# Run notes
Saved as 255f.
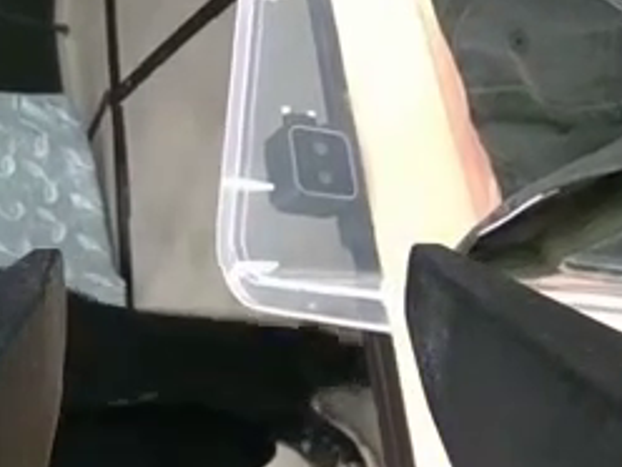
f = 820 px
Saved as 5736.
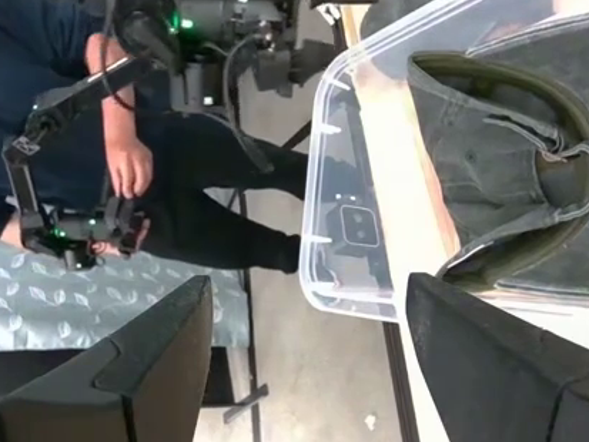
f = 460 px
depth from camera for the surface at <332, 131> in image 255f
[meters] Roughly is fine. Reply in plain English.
I'd estimate 0.5 m.
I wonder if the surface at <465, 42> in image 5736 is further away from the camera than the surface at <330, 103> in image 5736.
no
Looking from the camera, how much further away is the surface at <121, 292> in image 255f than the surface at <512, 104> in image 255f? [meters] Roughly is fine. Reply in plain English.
2.0 m behind.
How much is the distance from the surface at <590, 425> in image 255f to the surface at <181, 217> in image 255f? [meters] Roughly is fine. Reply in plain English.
2.1 m or so.
